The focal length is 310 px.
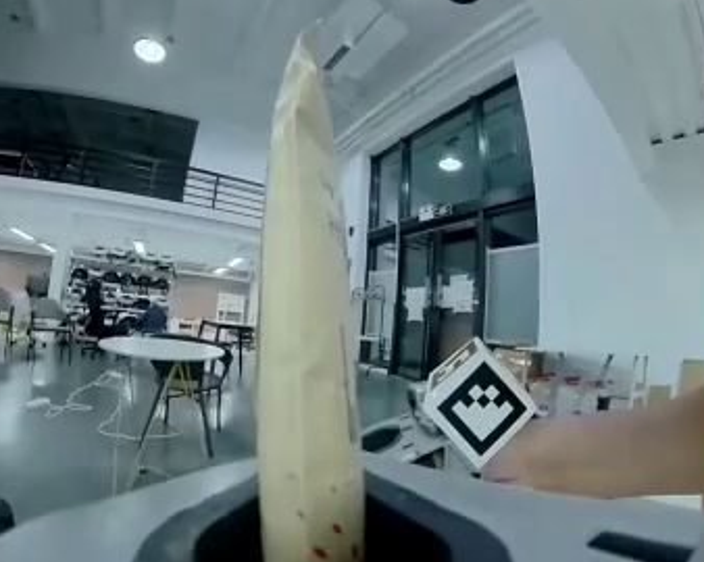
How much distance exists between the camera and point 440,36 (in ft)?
14.892

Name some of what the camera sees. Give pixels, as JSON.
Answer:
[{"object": "packet", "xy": [311, 373]}]

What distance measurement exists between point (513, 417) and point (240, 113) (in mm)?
7546

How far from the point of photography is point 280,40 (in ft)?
16.568

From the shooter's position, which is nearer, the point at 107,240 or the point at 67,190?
the point at 67,190

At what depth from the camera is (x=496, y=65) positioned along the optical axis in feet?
13.106

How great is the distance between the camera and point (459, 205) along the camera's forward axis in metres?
4.807

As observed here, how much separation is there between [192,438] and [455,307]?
402.8cm

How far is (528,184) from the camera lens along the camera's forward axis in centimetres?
397.4

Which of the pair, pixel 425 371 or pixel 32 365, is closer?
pixel 32 365

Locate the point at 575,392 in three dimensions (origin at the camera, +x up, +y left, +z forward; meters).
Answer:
(-0.959, -2.023, 2.478)

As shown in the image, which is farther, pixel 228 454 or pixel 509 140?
pixel 509 140

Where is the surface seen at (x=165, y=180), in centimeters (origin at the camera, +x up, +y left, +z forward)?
(216.9, 381.5, 567.8)

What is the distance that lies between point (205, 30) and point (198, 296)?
19.861 feet

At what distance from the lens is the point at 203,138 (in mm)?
6011

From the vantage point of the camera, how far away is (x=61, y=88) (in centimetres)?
405.1

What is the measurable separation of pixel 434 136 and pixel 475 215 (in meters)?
1.996

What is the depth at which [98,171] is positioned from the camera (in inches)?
196.71
